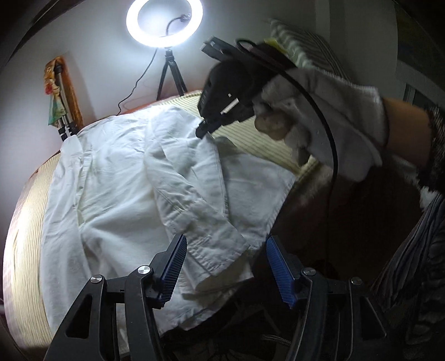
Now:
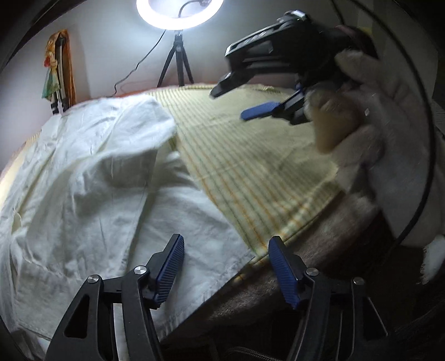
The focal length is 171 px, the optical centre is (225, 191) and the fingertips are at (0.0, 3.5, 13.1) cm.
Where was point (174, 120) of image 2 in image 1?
[199, 118]
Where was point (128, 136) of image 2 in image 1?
[170, 134]
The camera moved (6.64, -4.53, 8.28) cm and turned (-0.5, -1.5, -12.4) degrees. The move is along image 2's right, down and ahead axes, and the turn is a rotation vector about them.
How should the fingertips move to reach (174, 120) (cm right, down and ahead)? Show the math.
In image 1: (199, 118)
Lens distortion: too large to triangulate
Depth by eye ≈ 22.6 cm
Right of the camera ≈ -7.4 cm
Down from the camera ≈ -10.4 cm
Offset = (right, down, depth) − fingertips = (-7.4, -10.4, 22.6) − (0.0, 3.5, 13.1) = (-7.4, -13.9, 9.5) cm
If I closed now, would that point be between the fingertips? no
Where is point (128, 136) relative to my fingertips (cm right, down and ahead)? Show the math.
In image 1: (170, 134)
Lens distortion: too large to triangulate
Depth by eye ≈ 19.5 cm
Right of the camera ≈ -13.0 cm
Down from the camera ≈ -7.5 cm
Offset = (right, down, depth) − fingertips = (-13.0, -7.5, 19.5) − (0.0, 3.5, 13.1) = (-13.0, -11.0, 6.4) cm
If I closed now, would that point be between the fingertips? no
